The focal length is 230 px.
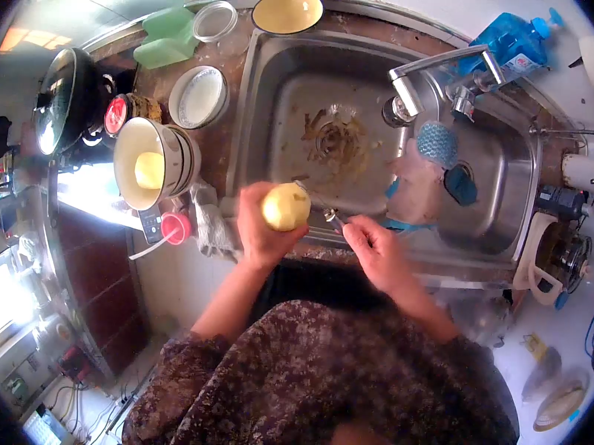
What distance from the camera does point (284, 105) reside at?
0.525m

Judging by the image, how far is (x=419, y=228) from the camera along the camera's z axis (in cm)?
41.8

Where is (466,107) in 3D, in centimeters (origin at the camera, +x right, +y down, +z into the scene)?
(29.7, -19.8, 27.9)

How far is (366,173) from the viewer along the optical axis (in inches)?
22.57

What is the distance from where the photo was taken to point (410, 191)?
442mm

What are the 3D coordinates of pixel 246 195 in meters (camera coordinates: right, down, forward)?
(-0.063, -0.034, 0.281)

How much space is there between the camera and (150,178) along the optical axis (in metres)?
0.322

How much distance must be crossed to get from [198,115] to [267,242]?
266 mm

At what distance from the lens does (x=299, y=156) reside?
23.03 inches

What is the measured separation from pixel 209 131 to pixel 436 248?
1.763ft

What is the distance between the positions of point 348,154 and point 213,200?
0.364 m

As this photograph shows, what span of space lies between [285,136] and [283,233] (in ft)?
1.154

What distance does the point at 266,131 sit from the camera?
54.5 cm

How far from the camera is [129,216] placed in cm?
49.1

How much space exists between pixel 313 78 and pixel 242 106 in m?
0.226

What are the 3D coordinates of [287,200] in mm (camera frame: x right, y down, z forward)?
(-12, -26, 272)

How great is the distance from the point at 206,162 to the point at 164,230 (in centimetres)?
17.9

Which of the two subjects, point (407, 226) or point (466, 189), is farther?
point (466, 189)

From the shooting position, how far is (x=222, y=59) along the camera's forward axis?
0.372 metres
